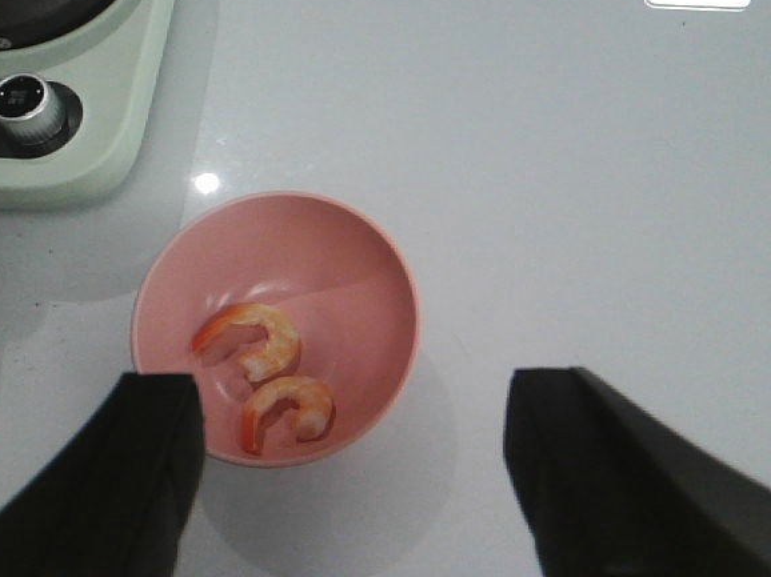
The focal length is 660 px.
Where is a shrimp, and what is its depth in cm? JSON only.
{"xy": [235, 324], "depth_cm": 35.2}
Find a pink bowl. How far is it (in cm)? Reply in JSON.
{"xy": [295, 251], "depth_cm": 35.7}
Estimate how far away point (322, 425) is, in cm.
32.2
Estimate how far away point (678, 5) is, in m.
0.460
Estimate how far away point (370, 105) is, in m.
0.430
